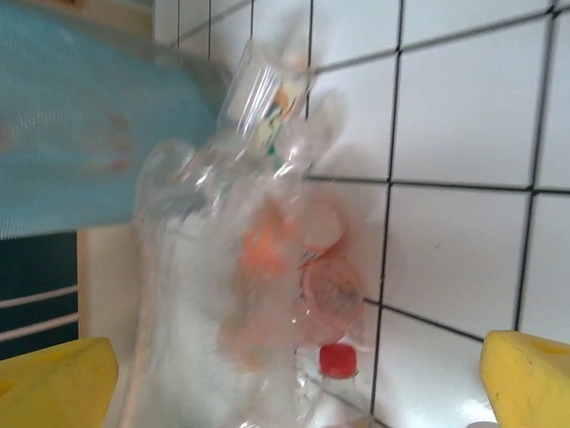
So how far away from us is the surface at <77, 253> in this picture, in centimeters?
69 cm
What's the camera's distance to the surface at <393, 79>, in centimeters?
29 cm
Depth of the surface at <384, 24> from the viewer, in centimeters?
29 cm
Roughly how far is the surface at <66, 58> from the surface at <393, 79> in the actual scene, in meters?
0.28 m
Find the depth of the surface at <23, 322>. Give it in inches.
25 in
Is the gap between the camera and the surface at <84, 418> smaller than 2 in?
no
